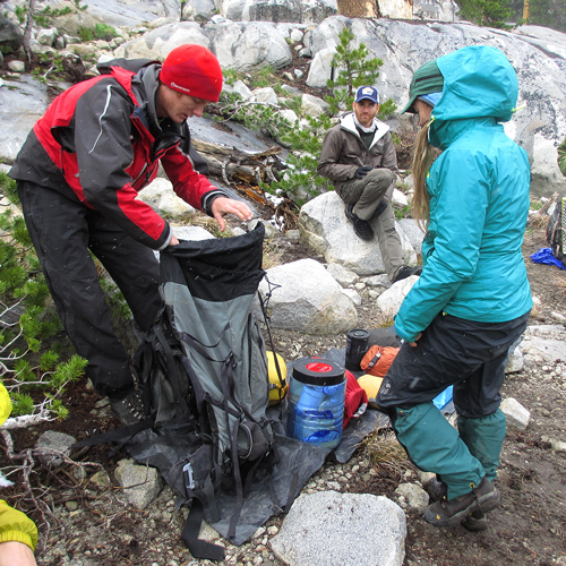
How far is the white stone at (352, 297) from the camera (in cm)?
524.6
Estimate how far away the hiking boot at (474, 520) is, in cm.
239.6
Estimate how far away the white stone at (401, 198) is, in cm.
780.1
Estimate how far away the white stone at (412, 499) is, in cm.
265.2
